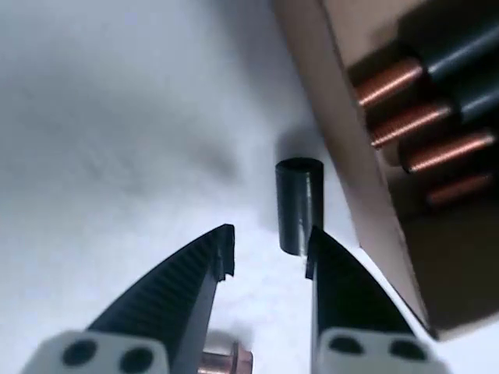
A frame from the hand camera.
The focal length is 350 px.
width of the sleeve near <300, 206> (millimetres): 18
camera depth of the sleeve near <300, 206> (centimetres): 13.1
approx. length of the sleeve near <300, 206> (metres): 0.039
